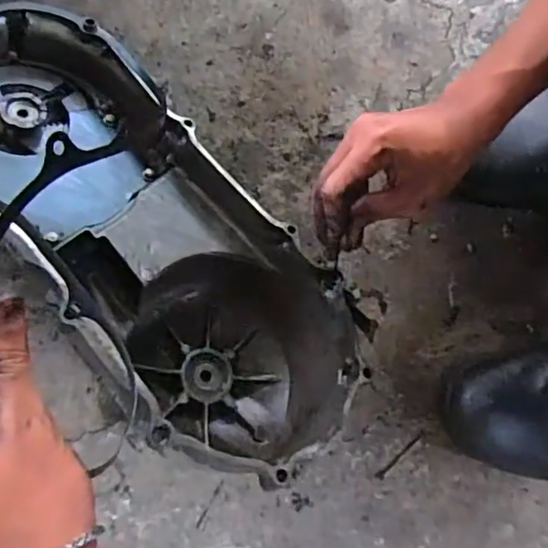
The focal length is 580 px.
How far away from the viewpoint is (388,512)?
0.506 meters

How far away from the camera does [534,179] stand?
473mm

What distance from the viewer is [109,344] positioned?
0.361m

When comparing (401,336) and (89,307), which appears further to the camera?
(401,336)

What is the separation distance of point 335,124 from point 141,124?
17.4cm

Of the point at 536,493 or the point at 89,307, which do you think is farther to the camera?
the point at 536,493

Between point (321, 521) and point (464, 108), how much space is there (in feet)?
1.122

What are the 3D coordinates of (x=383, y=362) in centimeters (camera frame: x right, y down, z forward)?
(9.3, 7.1, 51.6)

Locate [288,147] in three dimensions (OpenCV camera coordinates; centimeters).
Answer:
(1.3, -11.6, 51.2)

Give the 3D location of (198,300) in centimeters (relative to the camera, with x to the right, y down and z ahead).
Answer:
(-6.3, 1.9, 49.2)

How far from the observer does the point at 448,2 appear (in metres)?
0.509

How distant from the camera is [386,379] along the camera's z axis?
515mm

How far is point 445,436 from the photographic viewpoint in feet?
1.659

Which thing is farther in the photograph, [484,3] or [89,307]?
[484,3]

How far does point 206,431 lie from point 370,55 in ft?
1.155

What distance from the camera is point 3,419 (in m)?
0.246

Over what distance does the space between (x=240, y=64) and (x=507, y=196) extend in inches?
10.28

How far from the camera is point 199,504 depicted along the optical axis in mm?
508

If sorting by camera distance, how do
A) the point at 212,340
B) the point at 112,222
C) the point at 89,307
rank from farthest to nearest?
the point at 212,340 > the point at 112,222 > the point at 89,307

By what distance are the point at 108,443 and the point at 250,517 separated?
13.0 centimetres

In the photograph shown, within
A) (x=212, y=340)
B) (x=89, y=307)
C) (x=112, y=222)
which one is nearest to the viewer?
(x=89, y=307)

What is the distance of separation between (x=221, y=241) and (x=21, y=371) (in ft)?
0.751

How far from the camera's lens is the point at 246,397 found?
48.8cm
